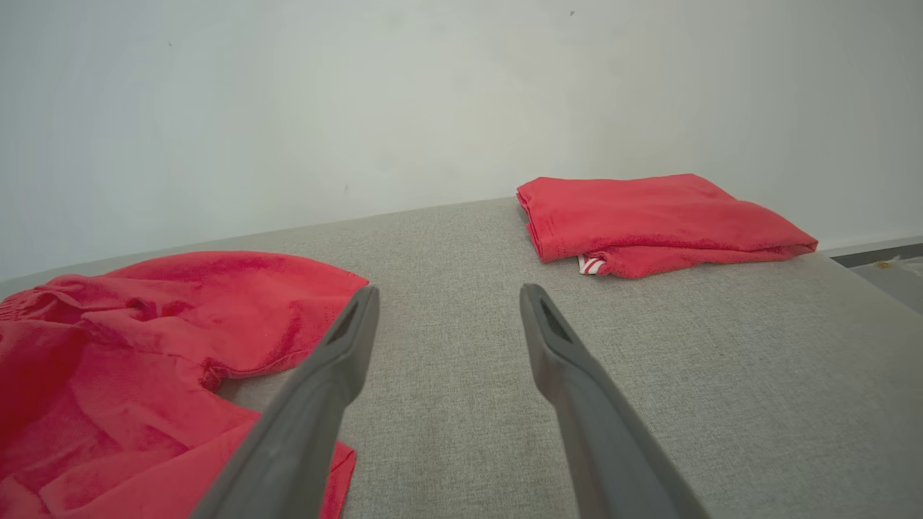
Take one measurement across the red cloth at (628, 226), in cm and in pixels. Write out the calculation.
True size ≈ 22.3 cm
Endpoints: (528, 228), (790, 223)
Size in the image = √((790 − 528)² + (228 − 223)²) = 262 px
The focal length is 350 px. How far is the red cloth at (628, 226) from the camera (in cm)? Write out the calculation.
Distance = focal length × true size ÷ size in the image = 350 × 22.3 ÷ 262 = 29.8 cm
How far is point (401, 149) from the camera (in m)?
0.58
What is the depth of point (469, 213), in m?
0.42
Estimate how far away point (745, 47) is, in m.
0.52
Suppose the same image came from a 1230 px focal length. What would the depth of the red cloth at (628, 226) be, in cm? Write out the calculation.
Distance = focal length × true size ÷ size in the image = 1230 × 22.3 ÷ 262 = 104.7 cm
